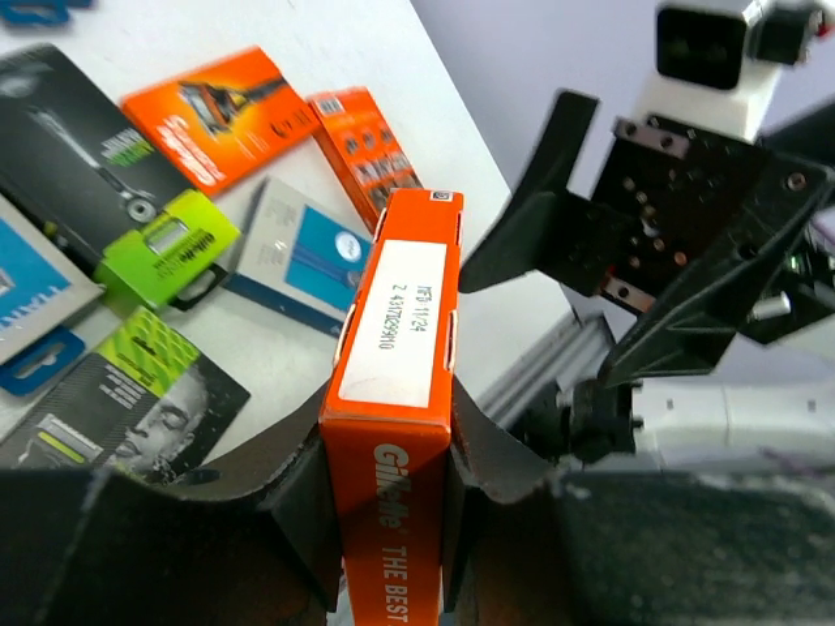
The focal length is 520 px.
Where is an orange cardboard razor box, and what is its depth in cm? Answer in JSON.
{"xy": [386, 410], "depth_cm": 8.9}
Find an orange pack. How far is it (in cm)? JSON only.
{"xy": [358, 142], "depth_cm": 57.8}
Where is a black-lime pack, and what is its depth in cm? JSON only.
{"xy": [82, 172], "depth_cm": 34.3}
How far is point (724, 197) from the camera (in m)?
0.237
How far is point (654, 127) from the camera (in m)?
0.259
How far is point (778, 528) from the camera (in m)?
0.031
